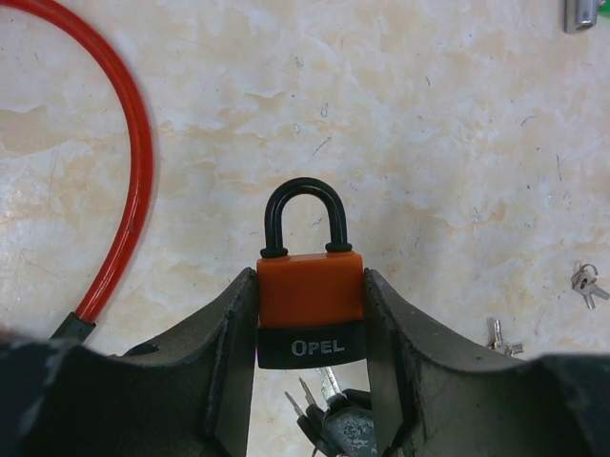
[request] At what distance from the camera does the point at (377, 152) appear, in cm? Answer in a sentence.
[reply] The estimated depth of the point at (377, 152) from the camera is 28.4 cm.
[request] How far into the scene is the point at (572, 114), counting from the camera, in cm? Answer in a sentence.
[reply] The point at (572, 114) sits 33.7 cm from the camera.
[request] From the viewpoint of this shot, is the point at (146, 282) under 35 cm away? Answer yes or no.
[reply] Yes
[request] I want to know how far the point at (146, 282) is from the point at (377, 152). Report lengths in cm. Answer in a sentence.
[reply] The point at (146, 282) and the point at (377, 152) are 18.9 cm apart.
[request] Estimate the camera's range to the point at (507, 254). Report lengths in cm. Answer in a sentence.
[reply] The camera sees the point at (507, 254) at a depth of 32.5 cm.
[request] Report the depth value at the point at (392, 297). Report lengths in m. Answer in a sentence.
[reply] The point at (392, 297) lies at roughly 0.109 m from the camera.
